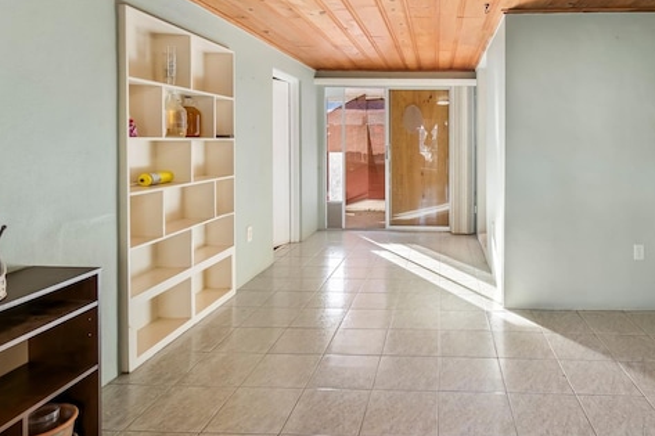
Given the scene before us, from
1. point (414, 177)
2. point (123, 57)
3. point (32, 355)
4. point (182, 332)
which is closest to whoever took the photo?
point (32, 355)

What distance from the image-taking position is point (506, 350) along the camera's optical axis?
3.46 m

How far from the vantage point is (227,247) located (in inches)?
187

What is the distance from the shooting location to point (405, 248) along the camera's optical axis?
281 inches

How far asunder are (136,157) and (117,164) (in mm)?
552

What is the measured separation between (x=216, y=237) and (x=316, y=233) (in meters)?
3.70

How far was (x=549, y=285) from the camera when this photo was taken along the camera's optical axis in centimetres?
431

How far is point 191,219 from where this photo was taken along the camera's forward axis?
14.2ft

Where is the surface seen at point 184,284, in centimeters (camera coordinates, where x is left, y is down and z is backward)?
(95, 45, -400)

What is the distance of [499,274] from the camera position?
4688mm

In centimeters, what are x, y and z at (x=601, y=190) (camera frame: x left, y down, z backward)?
(-201, -20, -419)

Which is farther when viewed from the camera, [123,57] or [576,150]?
[576,150]

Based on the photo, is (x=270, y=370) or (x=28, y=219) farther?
(x=270, y=370)

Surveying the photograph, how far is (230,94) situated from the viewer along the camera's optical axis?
4.64 metres

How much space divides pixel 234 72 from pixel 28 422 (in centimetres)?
327

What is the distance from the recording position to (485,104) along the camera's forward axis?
660 centimetres

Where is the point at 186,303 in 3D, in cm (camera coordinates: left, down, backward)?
(95, 58, -404)

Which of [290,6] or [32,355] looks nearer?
[32,355]

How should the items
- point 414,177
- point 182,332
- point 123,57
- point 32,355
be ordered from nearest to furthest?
point 32,355
point 123,57
point 182,332
point 414,177

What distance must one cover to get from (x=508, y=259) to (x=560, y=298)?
0.48m

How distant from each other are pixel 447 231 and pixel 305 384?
18.8 feet

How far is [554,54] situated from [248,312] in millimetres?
2920

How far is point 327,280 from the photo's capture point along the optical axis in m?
5.47
